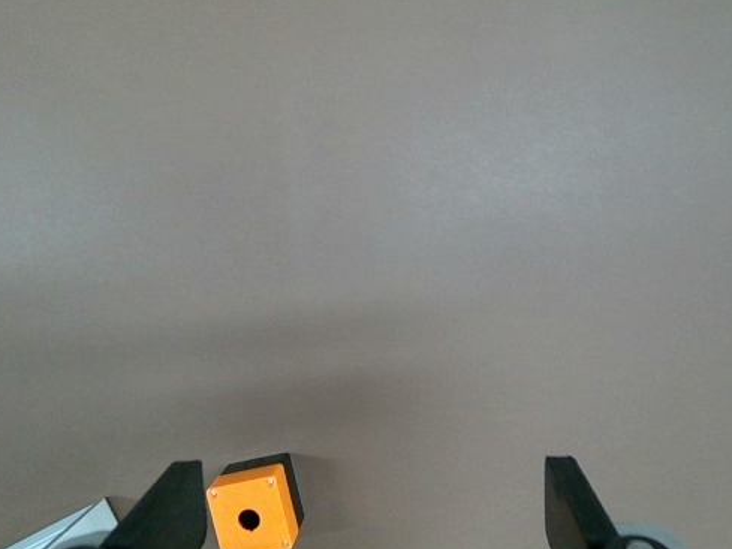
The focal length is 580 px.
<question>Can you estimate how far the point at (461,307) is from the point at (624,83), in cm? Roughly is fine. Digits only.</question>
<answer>29</answer>
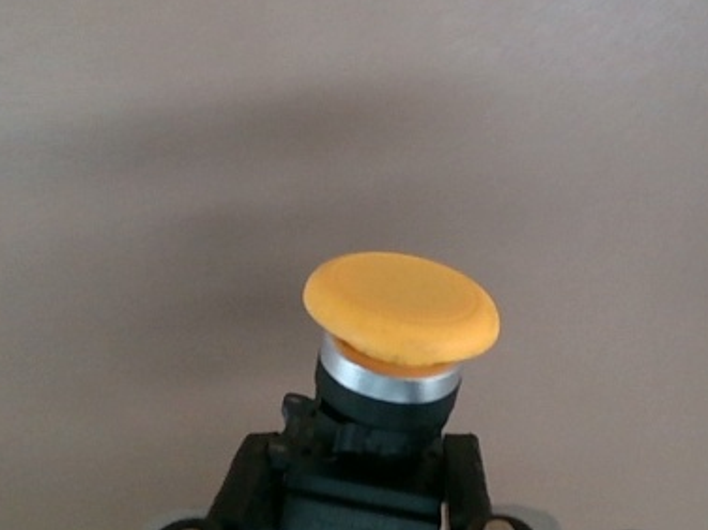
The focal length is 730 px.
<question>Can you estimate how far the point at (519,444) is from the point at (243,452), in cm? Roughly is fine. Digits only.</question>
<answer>25</answer>
